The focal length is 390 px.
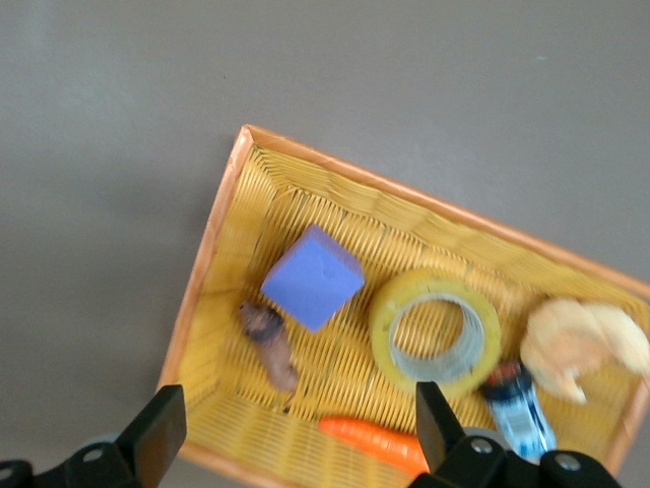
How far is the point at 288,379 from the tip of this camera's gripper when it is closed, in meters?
0.190

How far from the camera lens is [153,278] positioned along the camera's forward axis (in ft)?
1.252

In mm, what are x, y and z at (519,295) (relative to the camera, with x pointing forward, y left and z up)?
(380, -187, -48)

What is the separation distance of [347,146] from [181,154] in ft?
0.513

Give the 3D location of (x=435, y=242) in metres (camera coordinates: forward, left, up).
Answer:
(0.365, -0.100, 0.003)

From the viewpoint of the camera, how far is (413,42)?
35.5cm

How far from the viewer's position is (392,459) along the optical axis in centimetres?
38.1

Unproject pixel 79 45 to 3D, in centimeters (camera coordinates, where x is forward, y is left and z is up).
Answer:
(35.9, 22.8, 18.5)

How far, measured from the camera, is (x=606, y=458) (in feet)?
1.117

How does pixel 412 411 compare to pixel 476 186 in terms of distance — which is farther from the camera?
pixel 412 411

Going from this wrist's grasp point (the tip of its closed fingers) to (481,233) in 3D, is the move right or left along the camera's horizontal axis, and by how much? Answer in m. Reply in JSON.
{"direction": "right", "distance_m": 0.136}

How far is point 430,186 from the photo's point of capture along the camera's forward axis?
37.1 cm

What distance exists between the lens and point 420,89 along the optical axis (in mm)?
359

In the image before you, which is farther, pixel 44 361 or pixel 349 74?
pixel 44 361

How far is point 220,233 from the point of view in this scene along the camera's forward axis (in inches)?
12.17

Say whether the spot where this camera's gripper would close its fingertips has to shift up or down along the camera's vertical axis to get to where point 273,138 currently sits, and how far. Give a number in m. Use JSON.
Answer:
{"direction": "up", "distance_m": 0.140}

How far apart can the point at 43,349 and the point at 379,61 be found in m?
0.431

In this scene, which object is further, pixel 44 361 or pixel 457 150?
pixel 44 361

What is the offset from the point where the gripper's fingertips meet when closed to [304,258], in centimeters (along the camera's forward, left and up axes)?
(15.1, 0.8, 4.9)

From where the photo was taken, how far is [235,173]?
0.985 ft

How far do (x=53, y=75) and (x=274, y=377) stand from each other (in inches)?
13.55

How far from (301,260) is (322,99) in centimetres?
15.5

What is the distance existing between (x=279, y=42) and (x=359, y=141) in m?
0.115

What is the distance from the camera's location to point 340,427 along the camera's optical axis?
0.385 meters

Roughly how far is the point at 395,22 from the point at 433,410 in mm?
342
